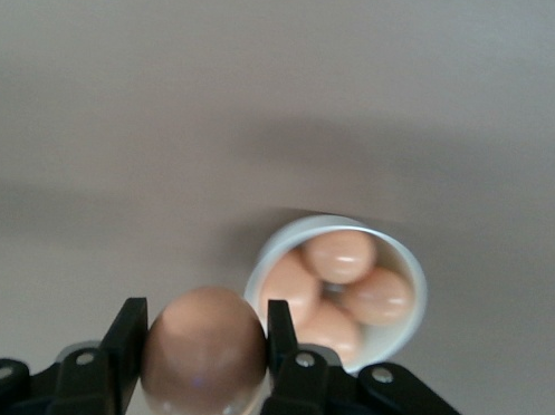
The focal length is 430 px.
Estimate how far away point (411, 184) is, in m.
0.315
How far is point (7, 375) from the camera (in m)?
0.107
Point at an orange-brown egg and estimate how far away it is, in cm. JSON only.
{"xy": [380, 300], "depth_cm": 28.7}
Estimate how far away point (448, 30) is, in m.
0.284
